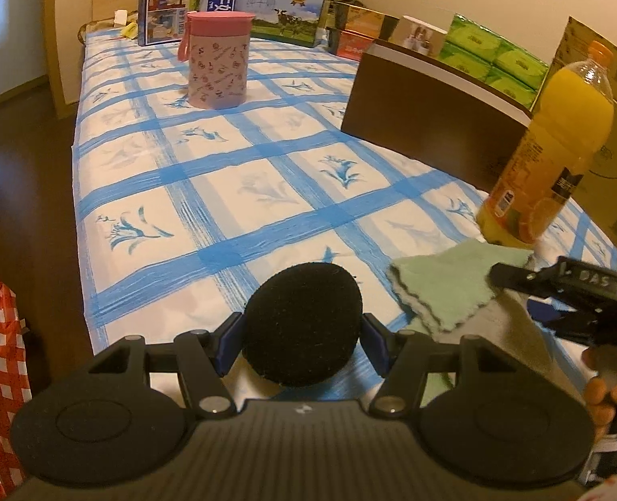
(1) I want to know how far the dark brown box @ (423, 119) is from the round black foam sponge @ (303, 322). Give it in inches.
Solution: Straight line: 12.5in.
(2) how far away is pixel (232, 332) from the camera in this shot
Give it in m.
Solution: Pixel (232, 332) sits about 0.122m away.
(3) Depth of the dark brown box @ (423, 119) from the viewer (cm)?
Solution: Close to 33.5cm.
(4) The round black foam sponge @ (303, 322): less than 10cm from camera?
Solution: nope
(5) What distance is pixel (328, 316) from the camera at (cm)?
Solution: Somewhere near 13.8cm.
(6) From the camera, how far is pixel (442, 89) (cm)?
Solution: 29.7cm from the camera.
